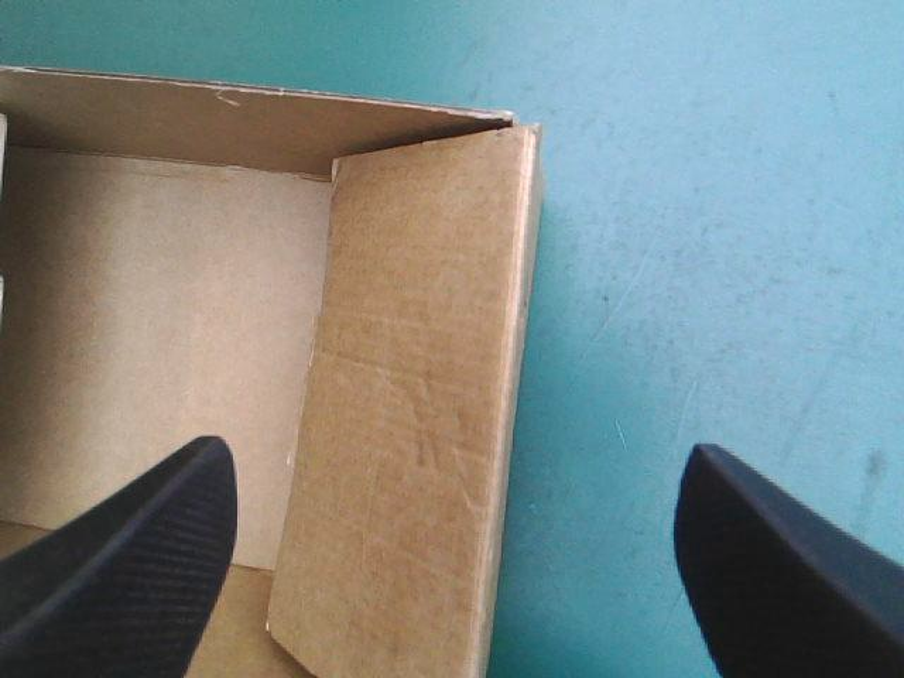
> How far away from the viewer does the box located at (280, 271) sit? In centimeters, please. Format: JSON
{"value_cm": 31.1}
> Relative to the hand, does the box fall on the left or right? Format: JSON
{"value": "left"}
